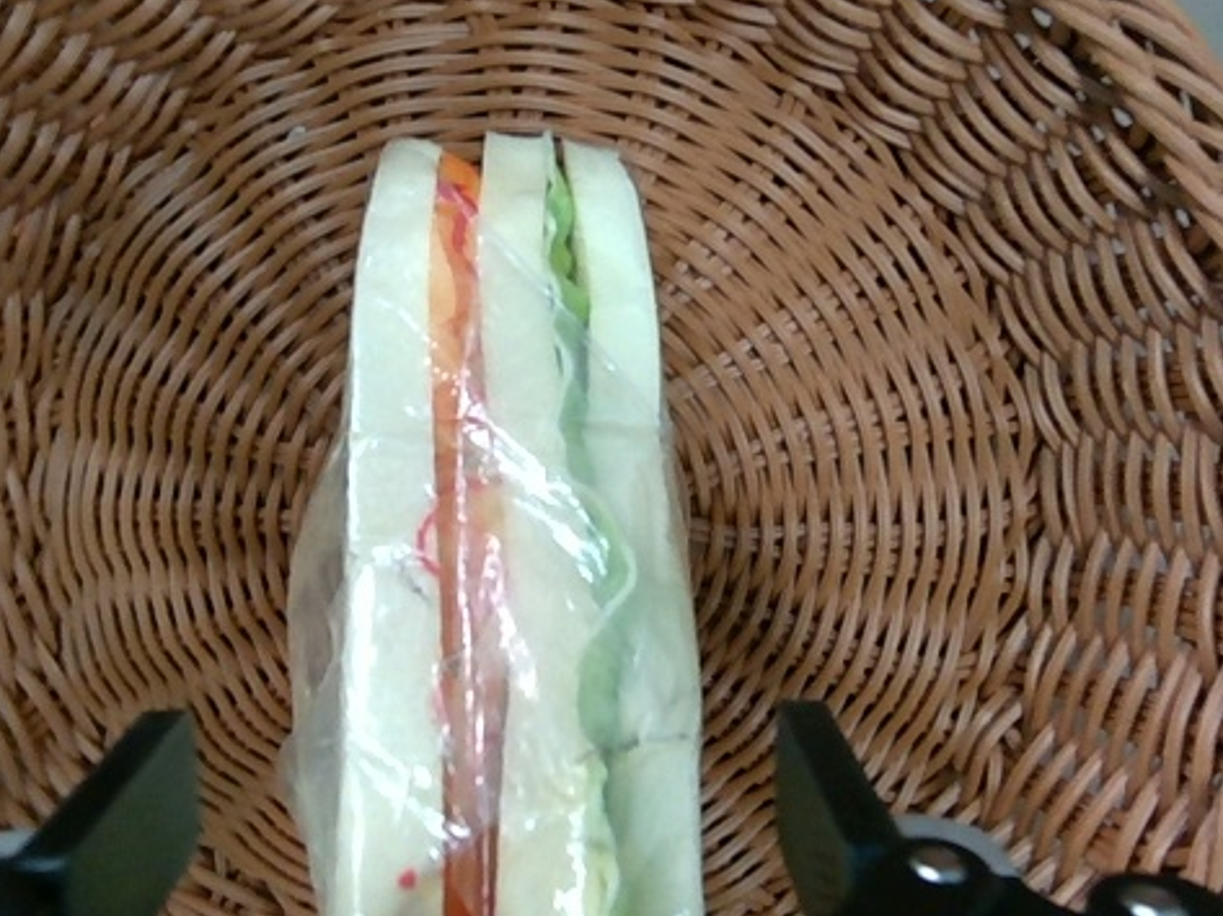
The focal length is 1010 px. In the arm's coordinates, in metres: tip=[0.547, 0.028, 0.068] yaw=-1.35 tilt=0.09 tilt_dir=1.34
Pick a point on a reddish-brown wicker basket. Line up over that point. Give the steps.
Reddish-brown wicker basket: pixel (963, 236)
Spot straight below the gripper: (479, 675)
Offset right in the image: about 0.093 m
Offset up in the image: about 0.070 m
Image right, in the arm's axes = (cos(yaw), sin(yaw)) = (cos(-1.35), sin(-1.35)) = (0.219, -0.976)
Image up, in the arm's axes = (-sin(yaw), cos(yaw)) = (0.976, 0.219)
Move = offset right * image right + offset up * image up = 0.093 * (0.219, -0.976) + 0.070 * (0.976, 0.219) = (0.089, -0.075) m
Target = tip + move = (0.547, 0.028) + (0.089, -0.075) = (0.636, -0.047) m
Distance to move = sqrt(0.089^2 + (-0.075)^2) = 0.116 m
Lined up to begin with (within 0.02 m)? 0.116 >= 0.02, so no
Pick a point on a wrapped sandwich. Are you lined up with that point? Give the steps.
Wrapped sandwich: pixel (505, 596)
Spot straight below the gripper: (479, 675)
Offset right in the image: about 0.007 m
Offset up in the image: about 0.023 m
Image right, in the arm's axes = (cos(yaw), sin(yaw)) = (cos(-1.35), sin(-1.35)) = (0.219, -0.976)
Image up, in the arm's axes = (-sin(yaw), cos(yaw)) = (0.976, 0.219)
Move = offset right * image right + offset up * image up = 0.007 * (0.219, -0.976) + 0.023 * (0.976, 0.219) = (0.024, -0.002) m
Target = tip + move = (0.547, 0.028) + (0.024, -0.002) = (0.571, 0.026) m
Distance to move = sqrt(0.024^2 + (-0.002)^2) = 0.024 m
Lined up (within 0.02 m)? 0.024 >= 0.02, so no
